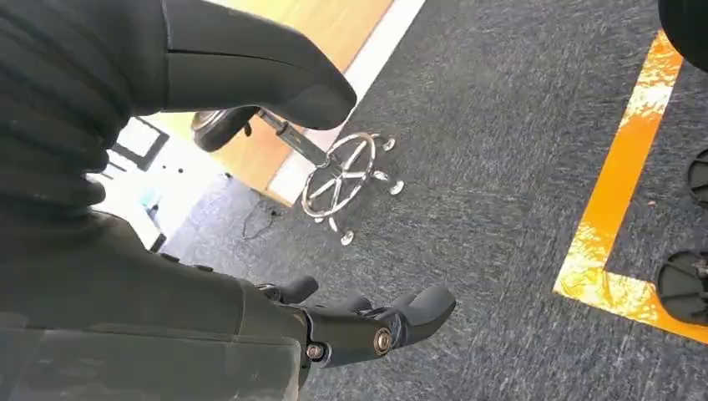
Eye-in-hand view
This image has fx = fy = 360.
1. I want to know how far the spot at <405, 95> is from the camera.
I'd say 118.3 cm.
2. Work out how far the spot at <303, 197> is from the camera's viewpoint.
Roughly 118.4 cm.
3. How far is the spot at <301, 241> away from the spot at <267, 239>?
Roughly 24.2 cm.
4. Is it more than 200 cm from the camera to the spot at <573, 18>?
No.
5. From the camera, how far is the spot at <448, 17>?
The depth is 123.0 cm.
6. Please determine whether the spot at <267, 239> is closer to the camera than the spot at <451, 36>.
No.
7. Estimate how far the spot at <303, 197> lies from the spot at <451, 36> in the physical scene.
Roughly 70.8 cm.
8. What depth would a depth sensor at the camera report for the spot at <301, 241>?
Estimated at 120.3 cm.
